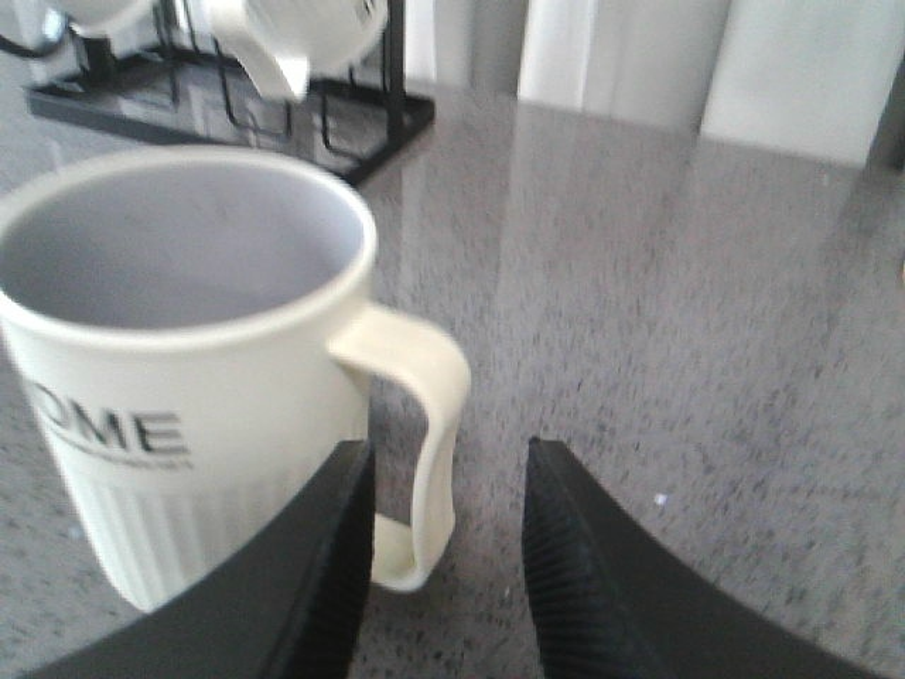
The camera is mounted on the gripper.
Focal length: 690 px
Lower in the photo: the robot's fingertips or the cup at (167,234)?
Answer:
the robot's fingertips
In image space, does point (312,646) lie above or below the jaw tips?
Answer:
below
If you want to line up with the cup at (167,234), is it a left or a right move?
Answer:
left
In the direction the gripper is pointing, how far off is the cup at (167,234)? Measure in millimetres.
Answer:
89
